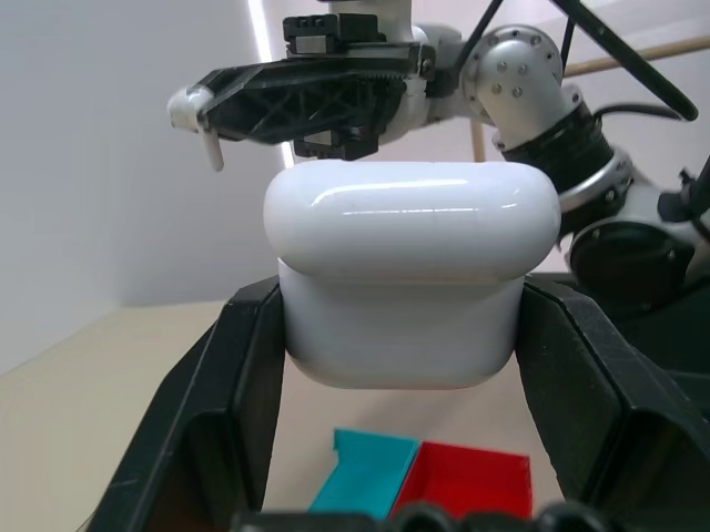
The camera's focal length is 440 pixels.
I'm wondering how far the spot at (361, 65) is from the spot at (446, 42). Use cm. Looks like 9.4 centimeters.
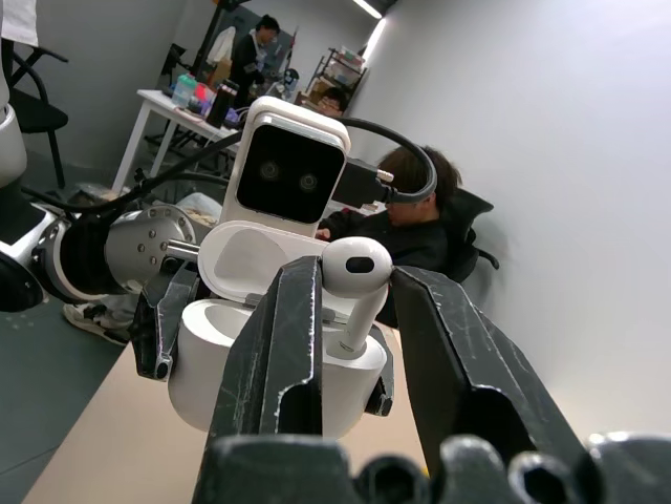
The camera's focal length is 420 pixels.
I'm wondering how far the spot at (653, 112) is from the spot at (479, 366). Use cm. Looks like 116.7 centimeters.
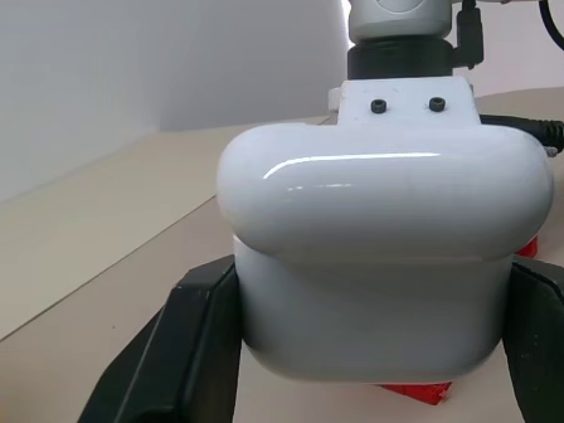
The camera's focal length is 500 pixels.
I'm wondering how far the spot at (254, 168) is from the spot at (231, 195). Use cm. Looks like 0.6 centimeters.
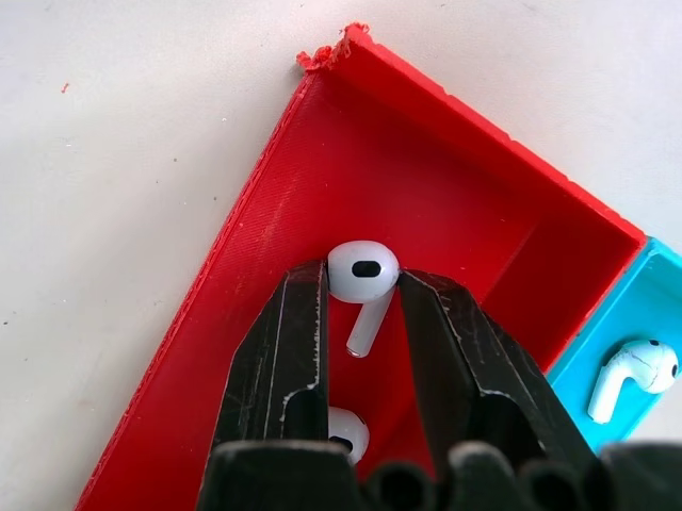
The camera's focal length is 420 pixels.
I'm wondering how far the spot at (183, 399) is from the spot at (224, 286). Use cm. Looks like 3.3 centimeters.
